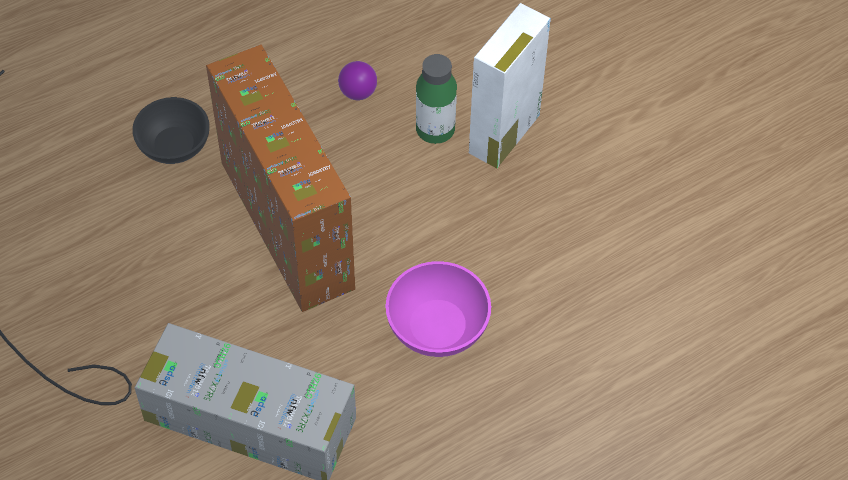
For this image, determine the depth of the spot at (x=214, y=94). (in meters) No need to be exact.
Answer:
around 1.6 meters
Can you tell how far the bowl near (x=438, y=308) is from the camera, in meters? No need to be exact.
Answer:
around 1.6 meters
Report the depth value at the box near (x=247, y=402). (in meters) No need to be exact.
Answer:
around 1.5 meters
